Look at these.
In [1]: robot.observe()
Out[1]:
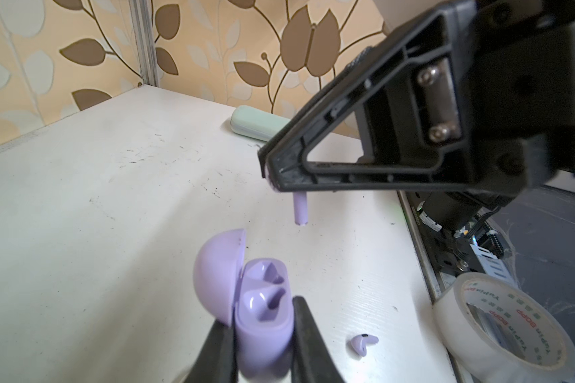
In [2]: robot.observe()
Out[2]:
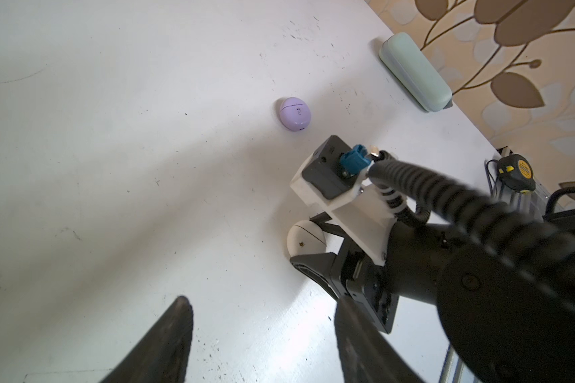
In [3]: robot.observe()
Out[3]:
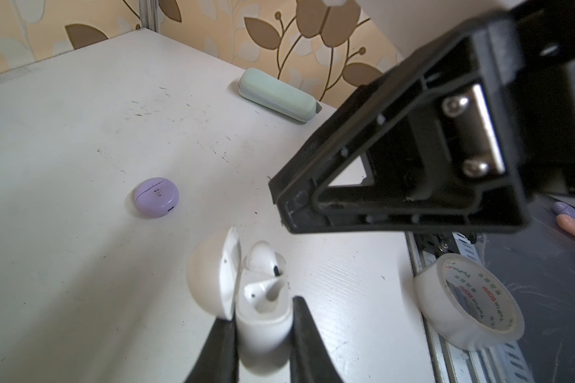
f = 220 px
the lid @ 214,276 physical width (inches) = 0.8
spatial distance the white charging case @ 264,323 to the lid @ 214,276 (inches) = 0.9
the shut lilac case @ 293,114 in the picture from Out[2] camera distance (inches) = 12.7
